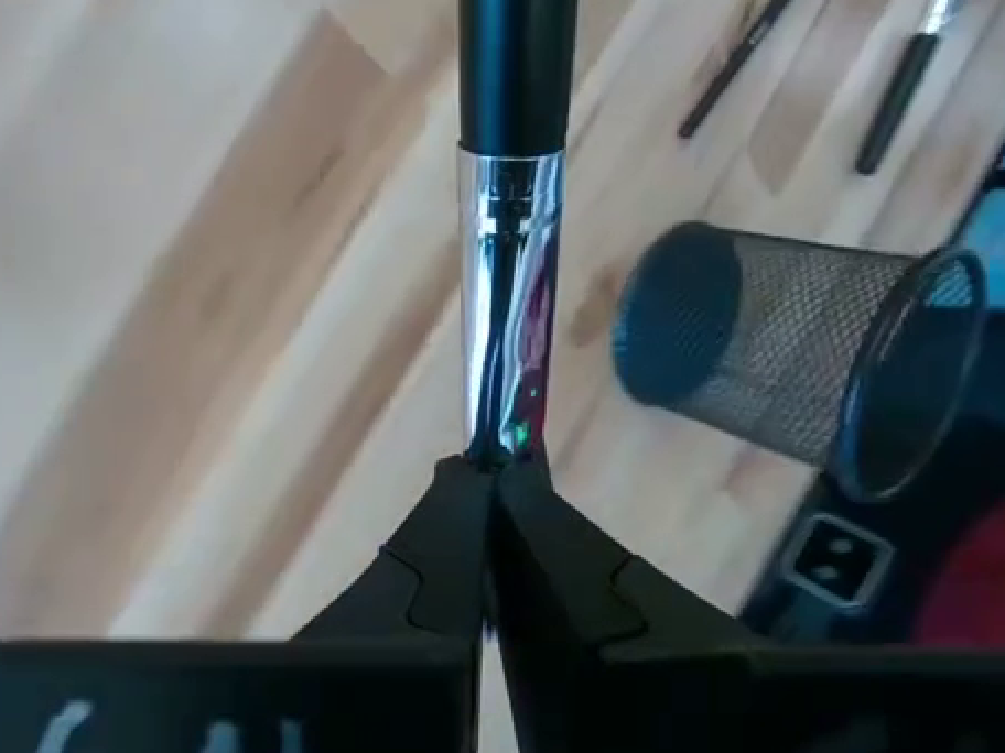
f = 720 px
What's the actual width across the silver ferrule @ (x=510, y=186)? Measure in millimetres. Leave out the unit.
12

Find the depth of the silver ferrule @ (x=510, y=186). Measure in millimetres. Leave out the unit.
82

